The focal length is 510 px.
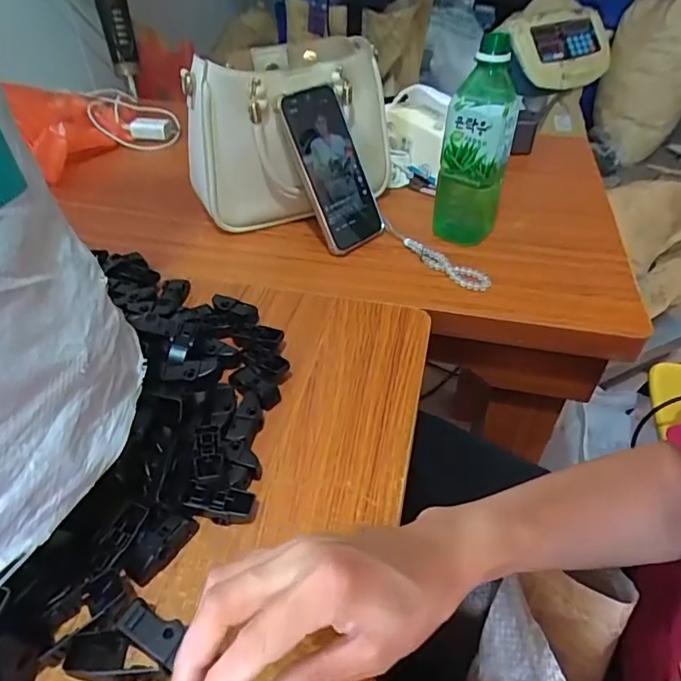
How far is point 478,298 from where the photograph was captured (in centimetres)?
50.2

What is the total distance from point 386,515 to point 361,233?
337 mm

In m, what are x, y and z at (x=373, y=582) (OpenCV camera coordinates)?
(0.014, 0.106, 0.223)

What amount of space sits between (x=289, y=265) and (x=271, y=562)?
0.362 metres

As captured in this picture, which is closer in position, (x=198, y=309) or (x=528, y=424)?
(x=198, y=309)

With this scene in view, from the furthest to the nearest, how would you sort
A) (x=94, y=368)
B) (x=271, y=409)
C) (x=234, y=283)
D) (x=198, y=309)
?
(x=234, y=283), (x=198, y=309), (x=271, y=409), (x=94, y=368)

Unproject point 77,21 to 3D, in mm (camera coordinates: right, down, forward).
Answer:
(-630, -764, 1222)

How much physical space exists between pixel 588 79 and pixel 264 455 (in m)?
1.103

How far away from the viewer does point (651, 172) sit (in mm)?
2000

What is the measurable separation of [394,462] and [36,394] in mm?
227

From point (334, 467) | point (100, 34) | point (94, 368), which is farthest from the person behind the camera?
point (100, 34)

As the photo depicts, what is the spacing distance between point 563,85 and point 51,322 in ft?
3.551

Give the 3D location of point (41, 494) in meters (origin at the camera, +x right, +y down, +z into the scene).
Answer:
(-0.148, 0.076, 0.252)

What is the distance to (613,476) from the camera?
1.009ft

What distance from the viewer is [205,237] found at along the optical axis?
58.7 cm

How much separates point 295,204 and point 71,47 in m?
0.986

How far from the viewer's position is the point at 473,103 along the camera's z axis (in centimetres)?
47.2

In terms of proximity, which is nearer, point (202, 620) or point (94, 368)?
point (202, 620)

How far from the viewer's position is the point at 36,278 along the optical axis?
25.8 centimetres

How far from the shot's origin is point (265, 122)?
515 mm

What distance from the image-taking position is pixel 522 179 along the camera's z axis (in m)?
0.696

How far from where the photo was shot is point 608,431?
94.4cm
